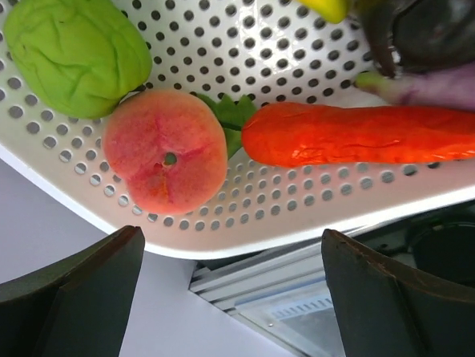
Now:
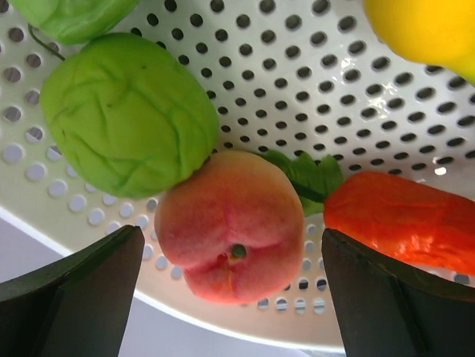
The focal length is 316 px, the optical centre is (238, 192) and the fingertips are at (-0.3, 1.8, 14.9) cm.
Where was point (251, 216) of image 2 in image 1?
[177, 122]
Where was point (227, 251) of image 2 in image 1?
[161, 159]
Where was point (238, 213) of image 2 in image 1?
[166, 119]
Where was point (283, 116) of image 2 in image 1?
[205, 62]
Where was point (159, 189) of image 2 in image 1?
[102, 101]
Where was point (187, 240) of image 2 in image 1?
[127, 144]
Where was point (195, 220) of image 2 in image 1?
[132, 126]
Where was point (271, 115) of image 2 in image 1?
[196, 62]
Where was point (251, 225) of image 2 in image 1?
[177, 129]
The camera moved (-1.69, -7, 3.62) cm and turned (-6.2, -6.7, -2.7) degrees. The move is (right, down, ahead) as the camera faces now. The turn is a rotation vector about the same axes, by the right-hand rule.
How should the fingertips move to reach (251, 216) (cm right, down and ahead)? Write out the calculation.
Same point in image 1: (177, 122)
Lens distortion: small
Corrected for the turn = (177, 122) rotated by (6.2, 6.7, 2.7) degrees = (218, 84)
Shift in y = 84 - 216 = -132 px
Pixels from centre = 84 - 192 = -108 px
Depth = (focal length * move down - pixels from centre * move ahead) / shift = (316 * (-7) - (-108) * 3.62) / (-132) = (-2212 - (-390.96)) / (-132) = -1821.04 / (-132) = 13.8 cm
Right of the camera = (x - centre x) * depth / focal length = (251 - 238) * 13.8 / 316 = 0.6 cm
Down from the camera = (y - centre y) * depth / focal length = (216 - 192) * 13.8 / 316 = 1.0 cm
From the fingertips = (right, down, depth) - fingertips = (0.6, 1.0, 13.8) - (-0.3, 1.8, 14.9) = (0.9, -0.8, -1.1) cm
Is that point where the fingertips would close? maybe
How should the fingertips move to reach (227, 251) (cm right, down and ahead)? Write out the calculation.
Same point in image 1: (161, 159)
Lens distortion: small
Corrected for the turn = (161, 159) rotated by (6.2, 6.7, 2.7) degrees = (201, 122)
Shift in y = 122 - 251 = -129 px
Pixels from centre = 122 - 192 = -70 px
Depth = (focal length * move down - pixels from centre * move ahead) / shift = (316 * (-7) - (-70) * 3.62) / (-129) = (-2212 - (-253.4)) / (-129) = -1958.6 / (-129) = 15.2 cm
Right of the camera = (x - centre x) * depth / focal length = (227 - 238) * 15.2 / 316 = -0.5 cm
Down from the camera = (y - centre y) * depth / focal length = (251 - 192) * 15.2 / 316 = 2.8 cm
From the fingertips = (right, down, depth) - fingertips = (-0.5, 2.8, 15.2) - (-0.3, 1.8, 14.9) = (-0.2, 1.0, 0.3) cm
Is that point where the fingertips would close? yes
